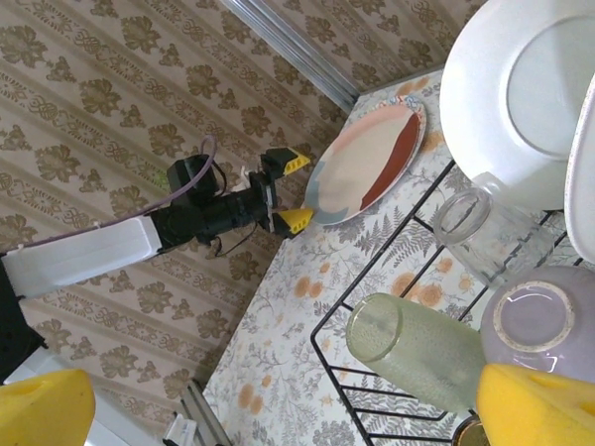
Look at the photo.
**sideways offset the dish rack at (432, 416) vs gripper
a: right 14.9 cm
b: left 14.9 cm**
a

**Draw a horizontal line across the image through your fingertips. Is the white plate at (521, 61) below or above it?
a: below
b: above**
b

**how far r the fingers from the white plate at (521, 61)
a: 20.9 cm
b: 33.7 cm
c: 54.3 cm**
b

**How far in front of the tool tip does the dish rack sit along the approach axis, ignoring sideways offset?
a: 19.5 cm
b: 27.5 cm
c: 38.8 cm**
a

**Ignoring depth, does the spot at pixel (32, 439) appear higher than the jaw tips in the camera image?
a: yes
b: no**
b

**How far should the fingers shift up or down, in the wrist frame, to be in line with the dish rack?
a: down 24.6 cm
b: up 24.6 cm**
a

